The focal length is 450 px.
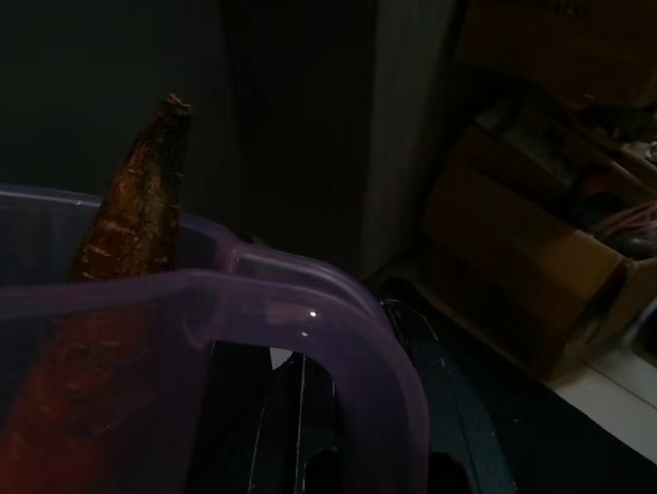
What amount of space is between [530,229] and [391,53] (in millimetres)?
397

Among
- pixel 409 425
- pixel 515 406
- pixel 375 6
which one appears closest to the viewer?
pixel 409 425

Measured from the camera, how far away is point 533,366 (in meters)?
0.924

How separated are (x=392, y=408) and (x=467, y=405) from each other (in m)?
0.012

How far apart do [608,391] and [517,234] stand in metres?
0.405

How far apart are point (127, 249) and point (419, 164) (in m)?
0.861

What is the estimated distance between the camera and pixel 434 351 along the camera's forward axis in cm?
7.6

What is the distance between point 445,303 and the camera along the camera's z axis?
1069 mm

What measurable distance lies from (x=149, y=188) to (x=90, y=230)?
14 mm

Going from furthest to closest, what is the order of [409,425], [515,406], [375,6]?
[515,406] → [375,6] → [409,425]

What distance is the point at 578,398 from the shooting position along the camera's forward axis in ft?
2.992

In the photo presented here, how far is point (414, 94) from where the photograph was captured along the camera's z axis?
2.533ft

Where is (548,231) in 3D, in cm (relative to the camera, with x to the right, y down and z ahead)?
(38.6, -2.6, 79.4)

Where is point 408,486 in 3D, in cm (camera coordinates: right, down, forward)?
(1.2, 3.5, 6.6)

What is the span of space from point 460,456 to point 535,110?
3.019 ft

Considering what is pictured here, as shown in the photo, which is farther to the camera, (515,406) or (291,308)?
(515,406)

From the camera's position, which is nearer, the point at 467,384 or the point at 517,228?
the point at 467,384

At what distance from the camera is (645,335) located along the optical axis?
1.029 metres

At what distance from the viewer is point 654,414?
895mm

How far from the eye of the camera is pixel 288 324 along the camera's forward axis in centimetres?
7.2

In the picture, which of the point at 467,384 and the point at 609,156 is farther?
the point at 609,156

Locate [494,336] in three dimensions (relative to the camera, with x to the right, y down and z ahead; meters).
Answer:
(0.358, 0.194, 0.982)

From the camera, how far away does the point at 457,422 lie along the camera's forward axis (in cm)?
6.7
